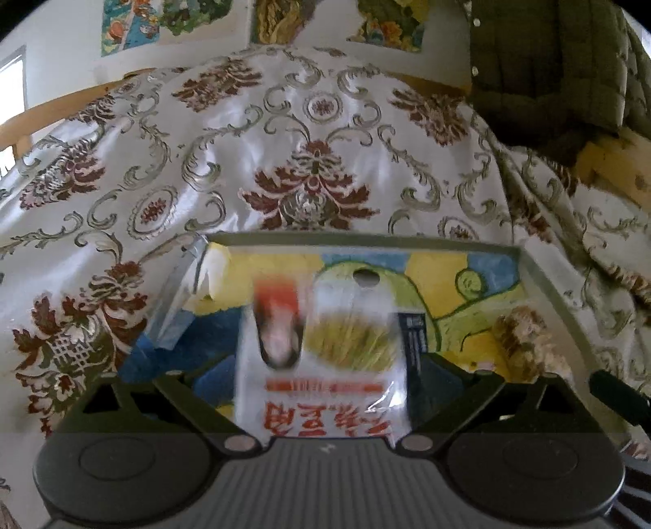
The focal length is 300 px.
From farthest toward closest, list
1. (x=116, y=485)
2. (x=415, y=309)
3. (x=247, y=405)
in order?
(x=415, y=309), (x=247, y=405), (x=116, y=485)

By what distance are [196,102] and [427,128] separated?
38.6 cm

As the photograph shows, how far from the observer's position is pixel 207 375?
10.7 cm

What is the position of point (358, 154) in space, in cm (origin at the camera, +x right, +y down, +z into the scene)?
(4.2, -18.6, 41.1)

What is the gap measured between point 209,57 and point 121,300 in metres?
0.88

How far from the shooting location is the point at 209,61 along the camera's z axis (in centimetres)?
47.2

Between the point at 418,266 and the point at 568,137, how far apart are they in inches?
19.84

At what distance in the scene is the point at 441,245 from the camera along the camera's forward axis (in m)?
0.31

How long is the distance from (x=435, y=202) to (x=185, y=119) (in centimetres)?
39.3

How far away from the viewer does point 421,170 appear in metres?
0.41

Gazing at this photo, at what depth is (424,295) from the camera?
0.899ft

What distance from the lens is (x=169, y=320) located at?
0.21 meters

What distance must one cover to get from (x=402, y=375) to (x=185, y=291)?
18.7 centimetres

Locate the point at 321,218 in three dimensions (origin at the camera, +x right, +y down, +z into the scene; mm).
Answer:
(-11, -79, 369)

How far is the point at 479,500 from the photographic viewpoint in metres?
0.04

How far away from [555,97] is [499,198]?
0.33 metres

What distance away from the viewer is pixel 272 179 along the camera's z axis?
0.37 m

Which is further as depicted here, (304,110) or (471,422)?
(304,110)

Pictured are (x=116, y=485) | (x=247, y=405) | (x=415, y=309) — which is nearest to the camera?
(x=116, y=485)

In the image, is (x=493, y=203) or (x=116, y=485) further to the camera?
(x=493, y=203)

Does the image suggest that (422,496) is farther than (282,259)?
No

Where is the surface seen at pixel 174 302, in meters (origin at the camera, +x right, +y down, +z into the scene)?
(-0.126, 0.017, 0.222)

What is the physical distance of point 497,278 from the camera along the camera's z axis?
0.29 m
